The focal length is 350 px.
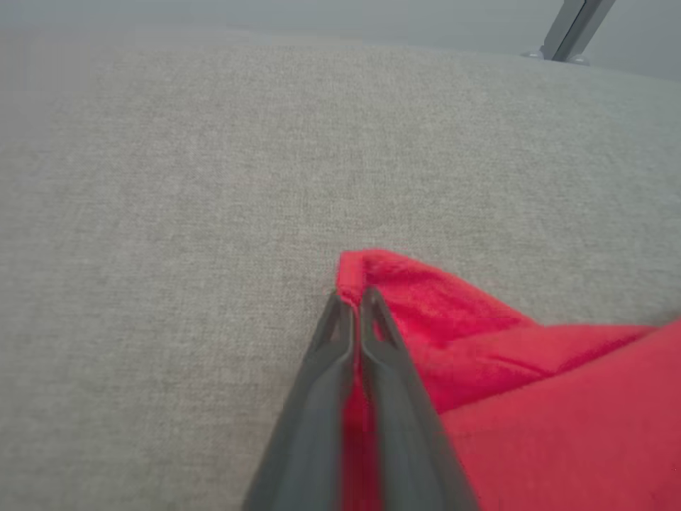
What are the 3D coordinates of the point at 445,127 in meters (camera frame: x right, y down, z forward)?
(0.050, -0.061, 0.166)

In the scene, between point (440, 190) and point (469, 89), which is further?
point (469, 89)

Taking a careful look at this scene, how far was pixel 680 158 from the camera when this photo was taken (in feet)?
0.558

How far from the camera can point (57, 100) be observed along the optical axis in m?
0.163

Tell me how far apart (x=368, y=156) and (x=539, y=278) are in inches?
3.28

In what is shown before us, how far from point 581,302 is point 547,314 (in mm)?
15

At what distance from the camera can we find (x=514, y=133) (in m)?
0.167

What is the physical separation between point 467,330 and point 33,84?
0.222 meters

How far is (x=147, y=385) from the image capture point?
96mm

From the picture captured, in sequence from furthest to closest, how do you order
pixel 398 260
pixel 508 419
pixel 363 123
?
pixel 363 123
pixel 398 260
pixel 508 419

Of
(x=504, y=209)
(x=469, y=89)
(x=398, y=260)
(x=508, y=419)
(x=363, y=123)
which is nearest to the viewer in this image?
(x=508, y=419)

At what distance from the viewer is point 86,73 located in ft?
0.579

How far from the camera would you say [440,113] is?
0.173 meters

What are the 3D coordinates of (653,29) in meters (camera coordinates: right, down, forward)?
(0.432, -0.315, 0.446)

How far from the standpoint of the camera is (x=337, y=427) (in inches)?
2.48

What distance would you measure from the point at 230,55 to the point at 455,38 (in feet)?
1.272

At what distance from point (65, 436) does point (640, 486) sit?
0.507ft

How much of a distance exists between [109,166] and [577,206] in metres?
0.191

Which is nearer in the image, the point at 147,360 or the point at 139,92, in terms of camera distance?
the point at 147,360

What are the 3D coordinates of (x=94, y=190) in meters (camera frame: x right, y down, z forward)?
(-0.091, -0.024, 0.133)

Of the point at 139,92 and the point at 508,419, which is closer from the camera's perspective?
the point at 508,419

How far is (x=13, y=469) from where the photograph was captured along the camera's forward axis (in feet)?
0.277

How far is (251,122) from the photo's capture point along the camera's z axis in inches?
6.25
